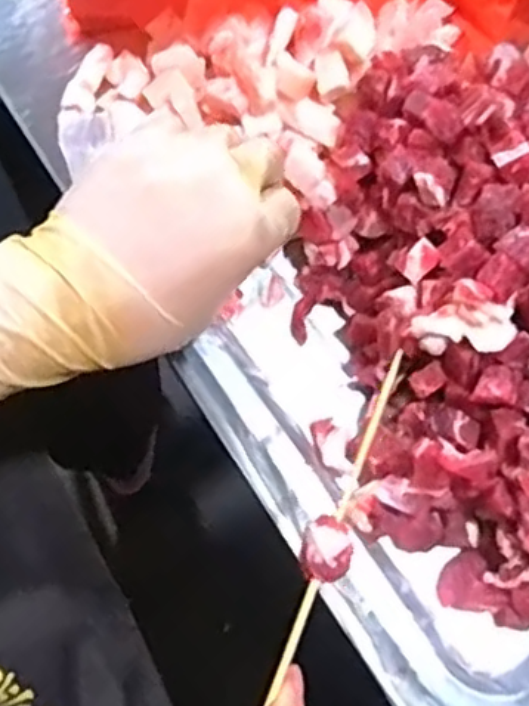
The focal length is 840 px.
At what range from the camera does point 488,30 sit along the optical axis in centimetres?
38.9

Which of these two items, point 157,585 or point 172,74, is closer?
point 172,74

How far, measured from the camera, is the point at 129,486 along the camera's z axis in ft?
2.63

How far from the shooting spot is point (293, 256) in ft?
1.25

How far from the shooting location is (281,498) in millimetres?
349

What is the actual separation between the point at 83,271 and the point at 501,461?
174 mm

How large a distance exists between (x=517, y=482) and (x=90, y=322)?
0.17m

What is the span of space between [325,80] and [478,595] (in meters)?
0.22

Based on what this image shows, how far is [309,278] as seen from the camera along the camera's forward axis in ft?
1.24

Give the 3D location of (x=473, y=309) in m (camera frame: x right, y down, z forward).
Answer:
(0.077, -0.017, 0.315)

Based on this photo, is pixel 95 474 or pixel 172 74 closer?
pixel 172 74

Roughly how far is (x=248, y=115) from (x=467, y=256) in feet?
0.37

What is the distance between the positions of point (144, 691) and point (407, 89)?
1.243 feet

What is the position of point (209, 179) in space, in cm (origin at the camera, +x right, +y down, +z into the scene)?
(-2.1, -6.5, 30.6)

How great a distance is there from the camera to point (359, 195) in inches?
14.08

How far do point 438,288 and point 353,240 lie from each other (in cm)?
5.6

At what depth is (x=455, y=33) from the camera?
0.39 m

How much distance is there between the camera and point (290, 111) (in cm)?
36.3

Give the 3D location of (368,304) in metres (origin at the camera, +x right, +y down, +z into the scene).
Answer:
(0.045, -0.022, 0.368)

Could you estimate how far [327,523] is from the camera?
11.53 inches
